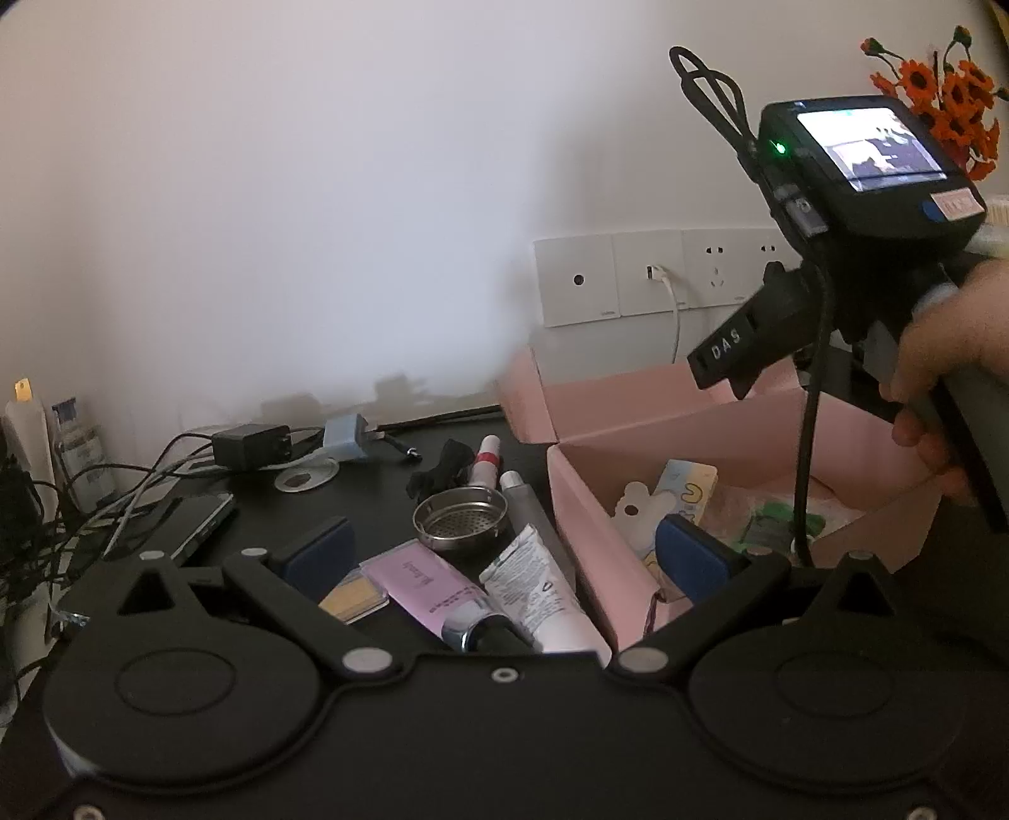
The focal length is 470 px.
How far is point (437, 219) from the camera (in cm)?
42.9
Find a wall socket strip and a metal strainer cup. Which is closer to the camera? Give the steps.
Wall socket strip: at (590, 277), depth ~ 46.4 cm
Metal strainer cup: at (457, 519), depth ~ 27.1 cm
Comparison: 27.1 < 46.4
Closer to the camera: metal strainer cup
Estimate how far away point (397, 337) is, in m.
0.455
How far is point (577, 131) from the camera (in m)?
0.422
